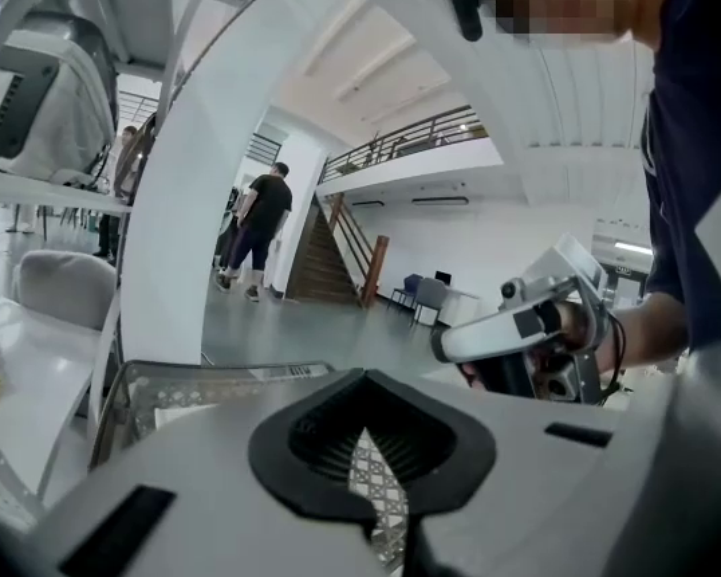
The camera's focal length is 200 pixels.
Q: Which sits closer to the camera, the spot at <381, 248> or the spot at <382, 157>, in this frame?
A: the spot at <381, 248>
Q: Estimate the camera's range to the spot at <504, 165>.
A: 177 centimeters
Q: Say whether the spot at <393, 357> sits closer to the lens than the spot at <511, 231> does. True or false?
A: true
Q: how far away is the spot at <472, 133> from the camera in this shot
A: 232 centimeters
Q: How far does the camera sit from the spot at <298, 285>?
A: 282 centimeters
